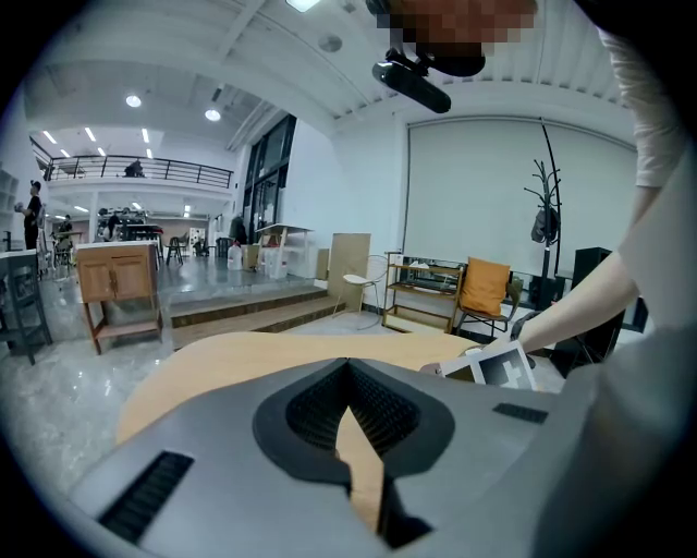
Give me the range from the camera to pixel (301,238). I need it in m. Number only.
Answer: 2.76
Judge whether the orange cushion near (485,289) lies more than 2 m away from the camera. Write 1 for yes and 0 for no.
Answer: 0
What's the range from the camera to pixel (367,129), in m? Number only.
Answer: 1.85
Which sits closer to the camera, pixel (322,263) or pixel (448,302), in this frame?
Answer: pixel (448,302)
